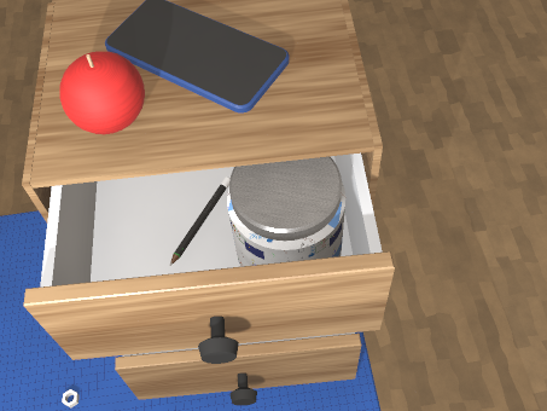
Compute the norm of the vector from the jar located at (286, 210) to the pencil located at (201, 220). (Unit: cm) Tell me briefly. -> About 13 centimetres, straight-line.
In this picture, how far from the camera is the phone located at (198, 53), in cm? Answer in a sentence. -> Its depth is about 50 centimetres.
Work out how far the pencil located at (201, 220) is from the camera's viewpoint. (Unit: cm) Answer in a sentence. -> It's 56 centimetres away.
